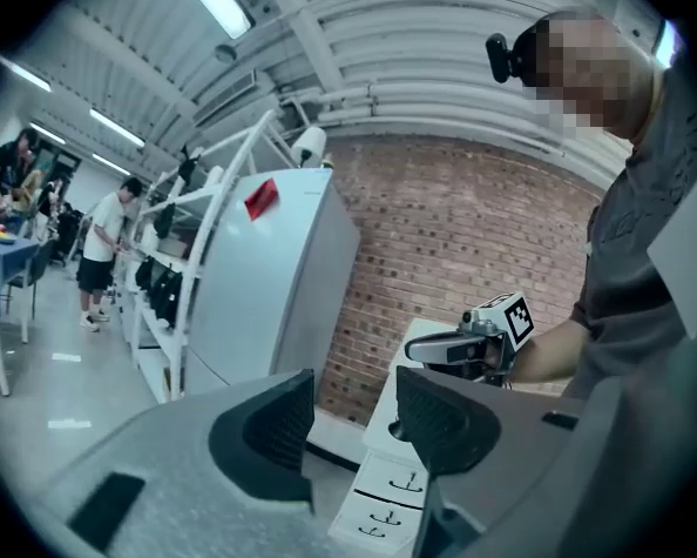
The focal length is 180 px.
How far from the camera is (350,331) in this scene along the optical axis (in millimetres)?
1052

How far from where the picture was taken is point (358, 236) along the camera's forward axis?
1.020 m

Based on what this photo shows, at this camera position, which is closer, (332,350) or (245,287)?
(245,287)

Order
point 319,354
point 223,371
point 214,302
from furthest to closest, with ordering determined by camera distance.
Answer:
point 319,354, point 214,302, point 223,371

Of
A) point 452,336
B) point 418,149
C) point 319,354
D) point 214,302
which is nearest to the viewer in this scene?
point 452,336

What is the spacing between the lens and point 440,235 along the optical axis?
993 mm

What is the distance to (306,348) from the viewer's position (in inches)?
28.60

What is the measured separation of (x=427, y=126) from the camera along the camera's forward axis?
3.577 feet

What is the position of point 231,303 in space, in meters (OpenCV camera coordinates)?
(-0.432, 0.090, 0.586)

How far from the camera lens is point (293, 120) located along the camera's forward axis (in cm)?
133.5

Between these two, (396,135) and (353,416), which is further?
(396,135)

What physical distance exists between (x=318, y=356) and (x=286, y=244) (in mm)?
604

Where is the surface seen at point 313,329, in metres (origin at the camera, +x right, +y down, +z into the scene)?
(-0.151, 0.220, 0.748)

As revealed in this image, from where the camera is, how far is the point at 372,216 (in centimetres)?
115.4

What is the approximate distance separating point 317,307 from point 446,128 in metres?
1.619

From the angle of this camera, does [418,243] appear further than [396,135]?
No

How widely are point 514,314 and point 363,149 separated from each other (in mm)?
1600

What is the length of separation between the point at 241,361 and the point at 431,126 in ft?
6.243

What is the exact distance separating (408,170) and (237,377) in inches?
60.52

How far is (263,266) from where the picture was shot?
0.568 m

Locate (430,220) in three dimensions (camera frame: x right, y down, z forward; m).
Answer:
(0.512, -0.372, 1.031)

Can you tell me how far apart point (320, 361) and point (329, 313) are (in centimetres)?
28.9

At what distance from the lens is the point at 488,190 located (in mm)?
935
